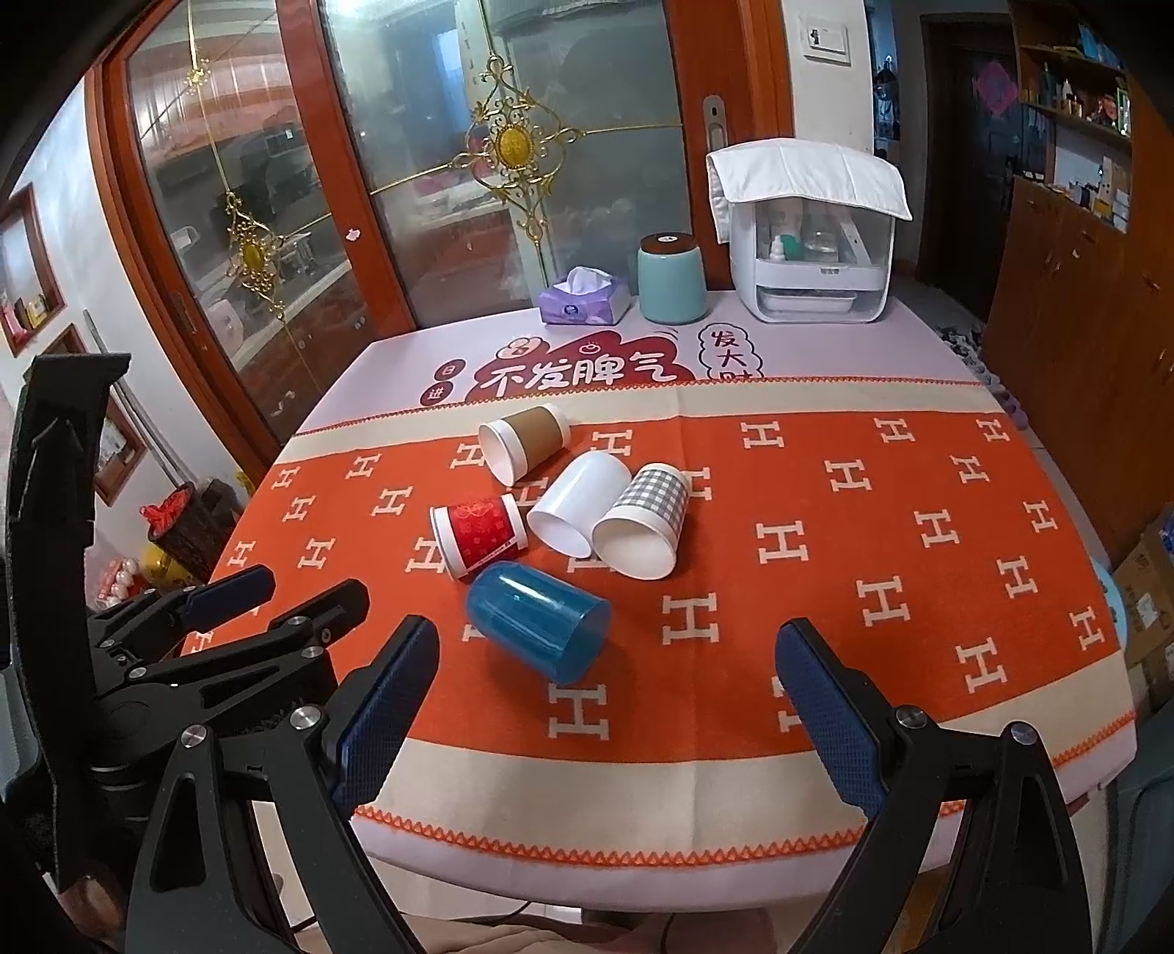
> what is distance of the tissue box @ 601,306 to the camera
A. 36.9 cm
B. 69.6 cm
B
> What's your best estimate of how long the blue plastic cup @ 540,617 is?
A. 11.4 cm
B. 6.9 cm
A
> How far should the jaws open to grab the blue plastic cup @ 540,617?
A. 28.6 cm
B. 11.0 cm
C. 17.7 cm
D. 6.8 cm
D
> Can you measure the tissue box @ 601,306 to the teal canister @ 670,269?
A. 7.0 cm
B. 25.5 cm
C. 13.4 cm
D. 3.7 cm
C
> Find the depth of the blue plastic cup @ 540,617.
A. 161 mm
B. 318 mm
B
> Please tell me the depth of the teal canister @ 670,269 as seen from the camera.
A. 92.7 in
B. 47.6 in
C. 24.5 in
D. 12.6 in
C
